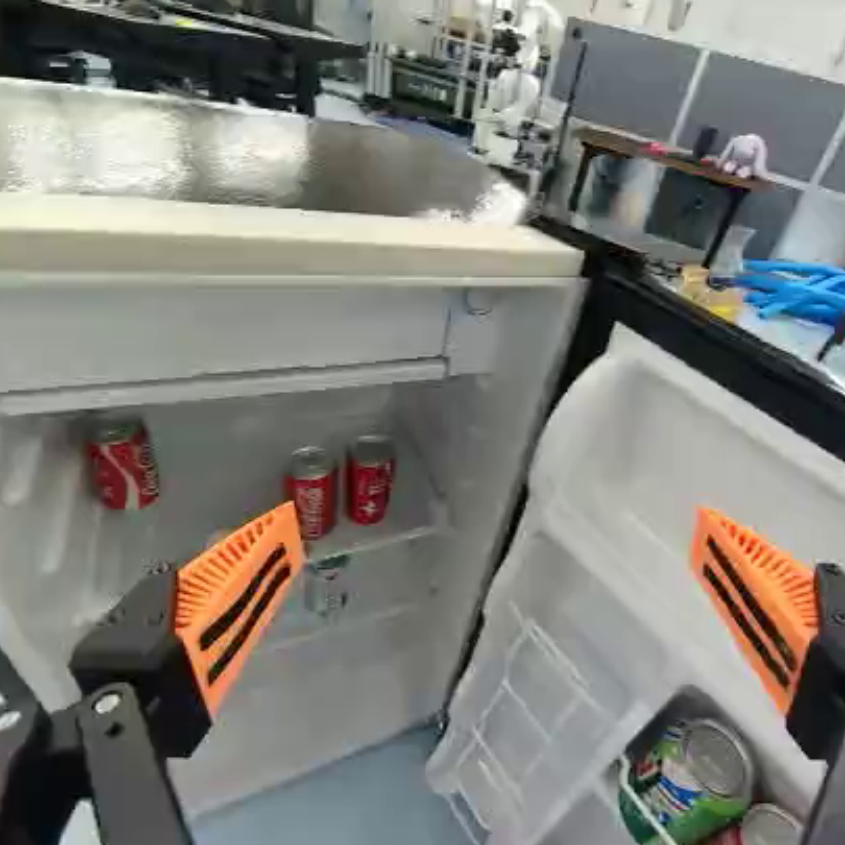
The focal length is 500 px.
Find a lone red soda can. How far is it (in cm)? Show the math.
Position in the image: (124, 466)
Endpoints: (116, 420), (129, 507)
Size in the image = sqrt((129 - 116)**2 + (507 - 420)**2) = 88 px
Physical size ~ 10.1 cm
Depth = focal length * physical size / size in the image = 500 * 10.1 / 88 = 57.4 cm
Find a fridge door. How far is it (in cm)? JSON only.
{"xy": [708, 443], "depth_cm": 34.1}
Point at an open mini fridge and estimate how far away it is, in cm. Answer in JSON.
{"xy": [197, 236], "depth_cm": 25.3}
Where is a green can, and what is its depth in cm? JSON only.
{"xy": [685, 779], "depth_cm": 35.9}
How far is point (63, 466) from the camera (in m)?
0.479
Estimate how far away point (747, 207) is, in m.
3.079
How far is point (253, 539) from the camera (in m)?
0.153
